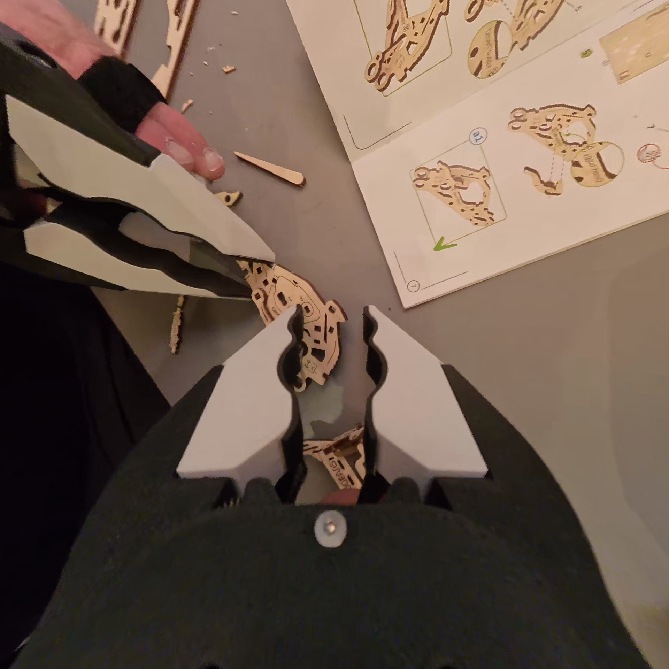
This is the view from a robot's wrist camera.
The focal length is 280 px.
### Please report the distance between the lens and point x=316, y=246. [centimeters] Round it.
From the look of it, point x=316, y=246 is 17 centimeters from the camera.

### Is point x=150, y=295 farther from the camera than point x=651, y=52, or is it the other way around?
In terms of distance to the camera, between point x=150, y=295 and point x=651, y=52 the larger belongs to point x=150, y=295.

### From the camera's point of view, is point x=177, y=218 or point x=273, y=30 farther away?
As for point x=273, y=30 and point x=177, y=218, the farther away is point x=273, y=30.

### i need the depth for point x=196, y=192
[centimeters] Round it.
The range from the camera to point x=196, y=192 is 12 centimeters.

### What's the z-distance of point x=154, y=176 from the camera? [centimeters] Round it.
Looking through the camera, point x=154, y=176 is about 11 centimeters away.

